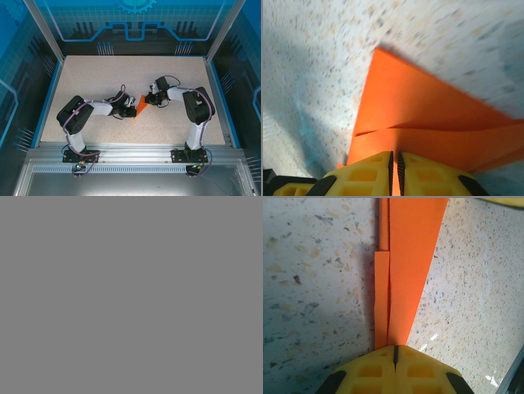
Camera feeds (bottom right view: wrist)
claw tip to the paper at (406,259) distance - 2.2 in
